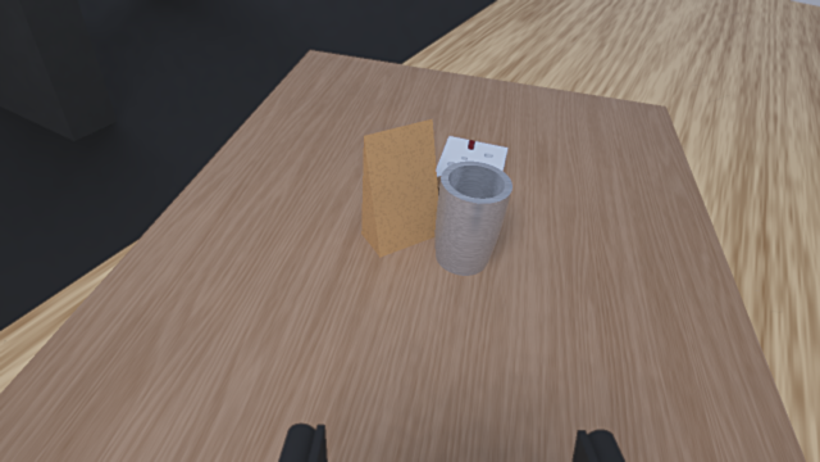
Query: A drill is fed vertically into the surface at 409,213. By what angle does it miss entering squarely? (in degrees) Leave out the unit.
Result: 71
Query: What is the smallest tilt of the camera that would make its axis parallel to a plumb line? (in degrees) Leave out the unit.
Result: 49
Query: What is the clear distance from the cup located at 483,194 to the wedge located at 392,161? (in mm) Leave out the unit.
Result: 8
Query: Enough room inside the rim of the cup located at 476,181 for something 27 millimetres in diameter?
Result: Yep.
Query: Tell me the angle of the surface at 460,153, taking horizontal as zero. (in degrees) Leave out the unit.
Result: 1
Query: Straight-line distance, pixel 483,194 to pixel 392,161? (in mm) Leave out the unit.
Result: 69
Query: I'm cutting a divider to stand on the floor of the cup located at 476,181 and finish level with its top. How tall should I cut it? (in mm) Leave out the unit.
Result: 66
